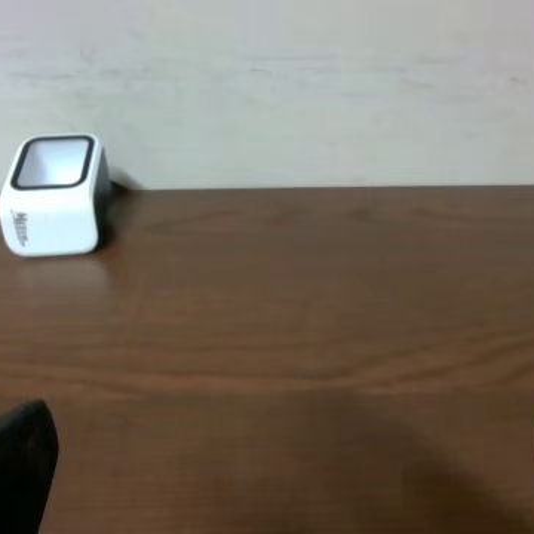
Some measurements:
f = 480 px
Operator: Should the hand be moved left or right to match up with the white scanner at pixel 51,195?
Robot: Hmm, left.
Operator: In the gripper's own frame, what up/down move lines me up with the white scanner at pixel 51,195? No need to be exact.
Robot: Go 6 cm down.
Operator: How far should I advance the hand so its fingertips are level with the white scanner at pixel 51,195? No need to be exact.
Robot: Looks like 36 cm.
